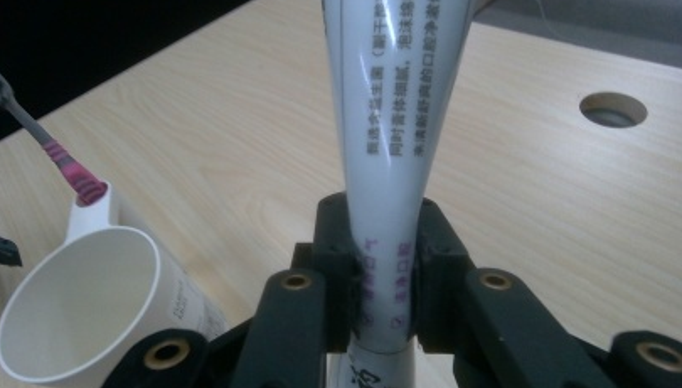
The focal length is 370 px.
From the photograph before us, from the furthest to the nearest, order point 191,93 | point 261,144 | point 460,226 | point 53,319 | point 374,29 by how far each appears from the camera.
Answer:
point 191,93
point 261,144
point 460,226
point 53,319
point 374,29

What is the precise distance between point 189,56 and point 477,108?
1.267 ft

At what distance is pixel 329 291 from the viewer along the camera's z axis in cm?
7.5

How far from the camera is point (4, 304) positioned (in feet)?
0.950

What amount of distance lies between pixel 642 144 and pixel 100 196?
380 millimetres

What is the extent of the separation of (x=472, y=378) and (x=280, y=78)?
40.7 centimetres

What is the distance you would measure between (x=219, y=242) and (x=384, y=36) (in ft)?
0.854

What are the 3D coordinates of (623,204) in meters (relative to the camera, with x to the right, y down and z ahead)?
(0.197, 0.008, 0.253)

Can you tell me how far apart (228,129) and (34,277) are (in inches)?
9.27

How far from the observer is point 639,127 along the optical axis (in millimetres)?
293

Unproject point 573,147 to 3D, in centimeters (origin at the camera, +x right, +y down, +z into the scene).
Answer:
(18.5, -3.7, 29.1)

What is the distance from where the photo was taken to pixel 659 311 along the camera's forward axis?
209mm

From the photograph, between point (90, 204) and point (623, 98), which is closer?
point (90, 204)

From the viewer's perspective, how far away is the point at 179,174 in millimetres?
352

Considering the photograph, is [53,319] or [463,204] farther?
[463,204]

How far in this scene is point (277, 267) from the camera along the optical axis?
0.881 feet

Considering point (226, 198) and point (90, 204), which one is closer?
point (90, 204)

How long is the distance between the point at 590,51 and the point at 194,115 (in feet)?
1.369

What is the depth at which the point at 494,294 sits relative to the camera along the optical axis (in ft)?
0.218

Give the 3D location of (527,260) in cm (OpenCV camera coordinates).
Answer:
(12.3, 4.4, 24.0)

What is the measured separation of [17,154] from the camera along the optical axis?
0.422 meters

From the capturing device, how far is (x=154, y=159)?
37.4cm

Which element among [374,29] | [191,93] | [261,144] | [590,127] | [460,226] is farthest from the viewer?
[191,93]
